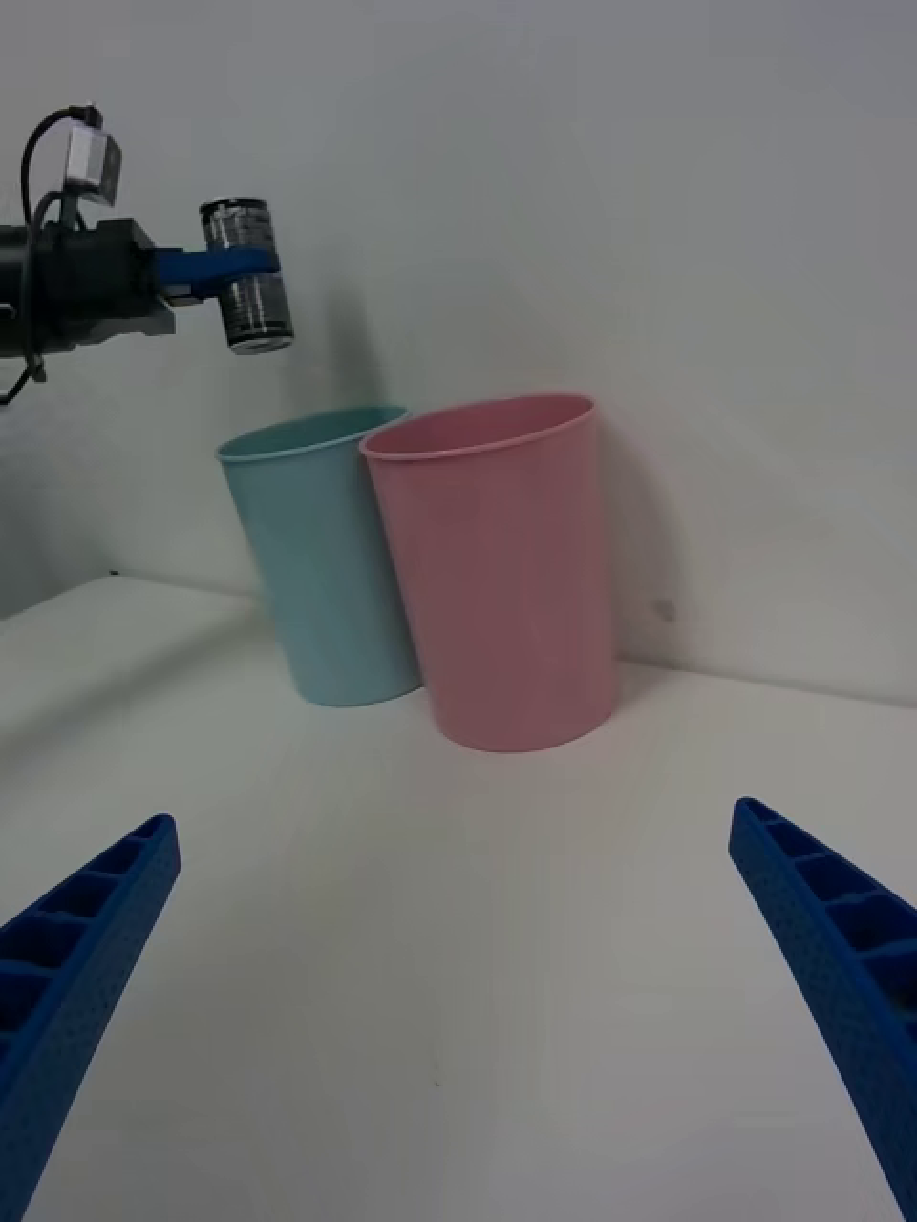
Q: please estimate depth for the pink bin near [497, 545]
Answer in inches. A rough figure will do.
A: 18in.
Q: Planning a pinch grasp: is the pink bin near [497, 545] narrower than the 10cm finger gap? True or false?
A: False.
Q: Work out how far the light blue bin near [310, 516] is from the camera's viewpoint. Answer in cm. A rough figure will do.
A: 55cm.
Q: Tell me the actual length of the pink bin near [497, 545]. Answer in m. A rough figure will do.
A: 0.26m.
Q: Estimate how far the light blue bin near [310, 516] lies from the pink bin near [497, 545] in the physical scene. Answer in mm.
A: 164mm.
